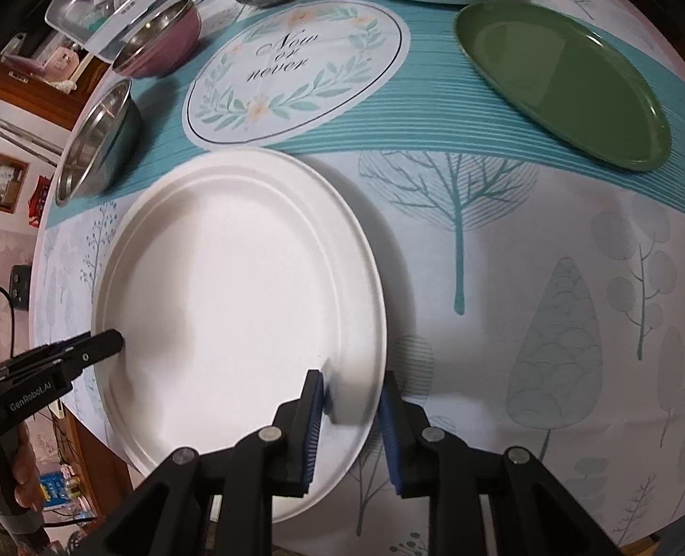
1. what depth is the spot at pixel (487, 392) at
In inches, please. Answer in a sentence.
Measured from the camera, the spot at pixel (487, 392) is 4.5 in away.
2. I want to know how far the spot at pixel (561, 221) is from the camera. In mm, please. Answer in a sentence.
Seen from the camera, the spot at pixel (561, 221) lies at a depth of 116 mm.
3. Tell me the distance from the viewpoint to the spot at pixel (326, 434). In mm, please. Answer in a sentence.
The distance from the camera to the spot at pixel (326, 434) is 109 mm.
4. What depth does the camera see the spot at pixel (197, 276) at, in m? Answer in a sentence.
The spot at pixel (197, 276) lies at roughly 0.157 m from the camera.
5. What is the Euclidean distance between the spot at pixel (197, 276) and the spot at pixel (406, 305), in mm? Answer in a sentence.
The distance of the spot at pixel (197, 276) from the spot at pixel (406, 305) is about 121 mm.
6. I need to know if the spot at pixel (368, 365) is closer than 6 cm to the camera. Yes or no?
no
